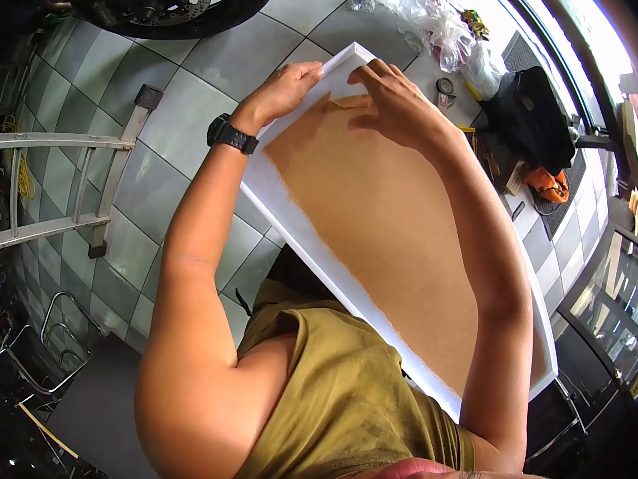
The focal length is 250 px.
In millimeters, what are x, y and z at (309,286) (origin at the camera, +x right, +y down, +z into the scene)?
(-15, 81, 413)

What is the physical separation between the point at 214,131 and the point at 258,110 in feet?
0.209

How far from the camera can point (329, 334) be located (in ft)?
0.853

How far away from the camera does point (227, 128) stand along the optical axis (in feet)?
0.882

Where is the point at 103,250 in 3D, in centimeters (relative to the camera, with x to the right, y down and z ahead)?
(-95.0, 5.1, 77.6)

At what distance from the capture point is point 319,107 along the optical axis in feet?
1.160

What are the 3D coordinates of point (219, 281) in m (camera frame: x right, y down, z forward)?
(-0.376, 0.162, 0.870)

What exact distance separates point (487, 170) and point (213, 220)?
3.030 ft

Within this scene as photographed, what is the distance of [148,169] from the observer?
0.693m

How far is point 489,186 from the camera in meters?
0.228

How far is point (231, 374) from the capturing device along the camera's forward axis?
163 millimetres

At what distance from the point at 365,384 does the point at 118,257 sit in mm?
1104

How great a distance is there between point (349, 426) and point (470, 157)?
0.954ft

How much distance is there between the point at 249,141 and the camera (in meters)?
0.289

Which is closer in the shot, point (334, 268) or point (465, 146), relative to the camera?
point (465, 146)

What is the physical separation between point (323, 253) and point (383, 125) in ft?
0.709

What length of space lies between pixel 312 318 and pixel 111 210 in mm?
949

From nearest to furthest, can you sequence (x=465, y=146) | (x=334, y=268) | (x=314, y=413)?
(x=314, y=413) < (x=465, y=146) < (x=334, y=268)

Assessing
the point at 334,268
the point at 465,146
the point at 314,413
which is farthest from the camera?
the point at 334,268

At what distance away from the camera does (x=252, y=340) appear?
355 millimetres

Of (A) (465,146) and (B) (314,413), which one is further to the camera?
(A) (465,146)

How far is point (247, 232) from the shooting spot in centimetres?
80.5
